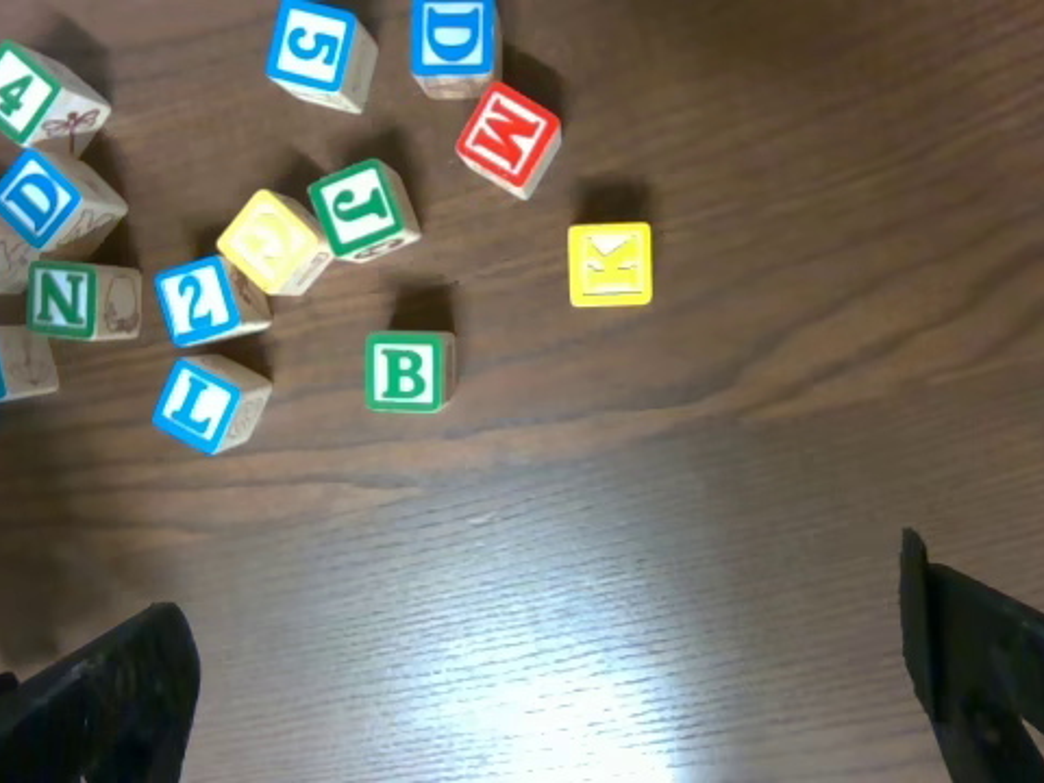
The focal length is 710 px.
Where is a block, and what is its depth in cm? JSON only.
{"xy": [209, 412], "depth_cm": 28.2}
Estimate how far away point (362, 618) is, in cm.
31.9
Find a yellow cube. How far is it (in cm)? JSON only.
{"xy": [270, 242], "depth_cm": 27.3}
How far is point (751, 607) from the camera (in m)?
0.305
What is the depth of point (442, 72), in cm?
26.1
